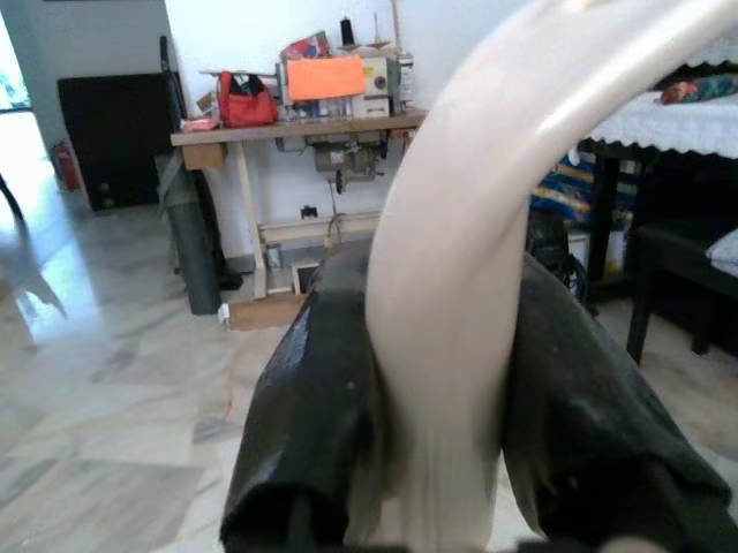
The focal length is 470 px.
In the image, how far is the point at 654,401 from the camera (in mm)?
60

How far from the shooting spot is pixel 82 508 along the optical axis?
99.0 cm

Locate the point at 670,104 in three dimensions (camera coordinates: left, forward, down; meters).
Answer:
(-0.747, 1.153, -0.406)

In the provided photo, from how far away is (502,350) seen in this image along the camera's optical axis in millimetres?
62

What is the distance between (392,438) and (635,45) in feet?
0.208

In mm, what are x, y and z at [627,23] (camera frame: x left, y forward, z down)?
(-35, 63, -33)

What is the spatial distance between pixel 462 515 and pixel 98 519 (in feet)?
3.822

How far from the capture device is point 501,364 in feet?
0.208

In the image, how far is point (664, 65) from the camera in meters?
0.064

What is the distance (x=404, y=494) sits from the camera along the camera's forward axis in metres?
0.072

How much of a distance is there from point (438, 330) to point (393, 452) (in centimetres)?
2.2

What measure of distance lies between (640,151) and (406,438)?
4.677 ft

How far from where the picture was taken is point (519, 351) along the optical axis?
0.209 feet

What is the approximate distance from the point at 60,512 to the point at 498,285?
1.257 metres

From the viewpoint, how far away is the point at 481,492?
7.6 cm

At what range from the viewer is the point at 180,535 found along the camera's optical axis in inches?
36.45

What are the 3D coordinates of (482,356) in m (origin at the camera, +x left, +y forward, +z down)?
(-0.015, 0.061, 0.012)

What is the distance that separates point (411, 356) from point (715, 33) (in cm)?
5.9
